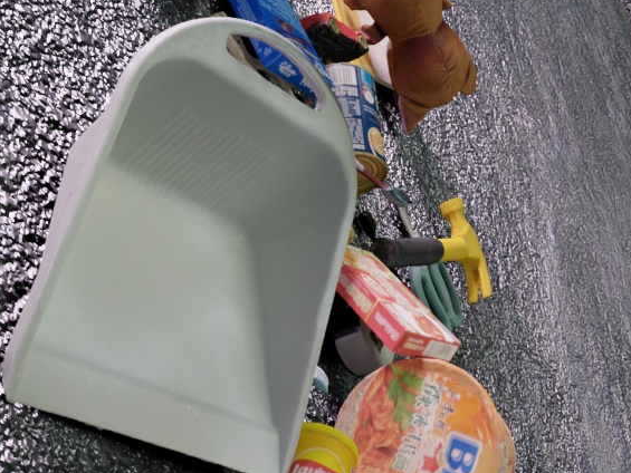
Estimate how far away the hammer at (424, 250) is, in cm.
112.5
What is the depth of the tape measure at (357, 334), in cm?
96.0
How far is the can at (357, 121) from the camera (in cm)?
100.8
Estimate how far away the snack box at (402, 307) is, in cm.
91.9
